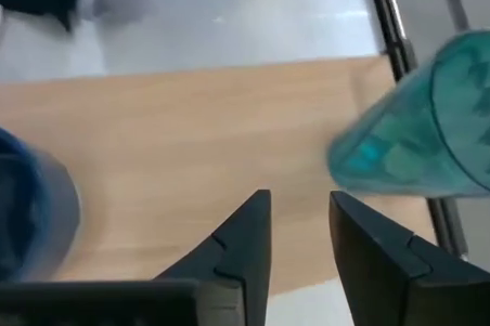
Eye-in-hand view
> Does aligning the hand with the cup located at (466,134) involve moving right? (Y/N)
Y
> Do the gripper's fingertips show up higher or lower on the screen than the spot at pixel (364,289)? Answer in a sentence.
The gripper's fingertips are higher in the image.
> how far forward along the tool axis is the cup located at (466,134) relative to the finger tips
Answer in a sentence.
The axial distance from the jaws to the cup located at (466,134) is 12.4 cm.
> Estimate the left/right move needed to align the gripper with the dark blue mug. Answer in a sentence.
The left/right displacement of the dark blue mug relative to the tool tip is 22.1 cm left.
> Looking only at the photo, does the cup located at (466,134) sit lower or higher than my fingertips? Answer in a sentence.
In the photo, the cup located at (466,134) appears higher than the fingertips.
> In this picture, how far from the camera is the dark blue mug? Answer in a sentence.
The distance from the camera to the dark blue mug is 26.9 cm.
